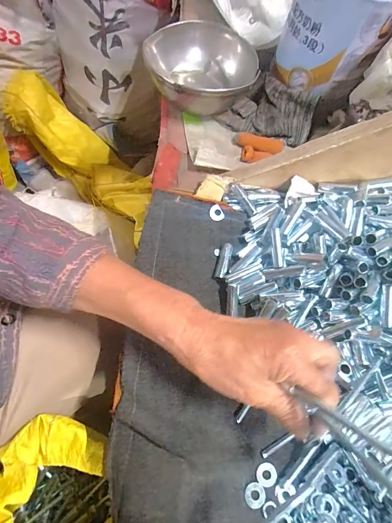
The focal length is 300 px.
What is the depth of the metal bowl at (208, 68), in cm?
40.7
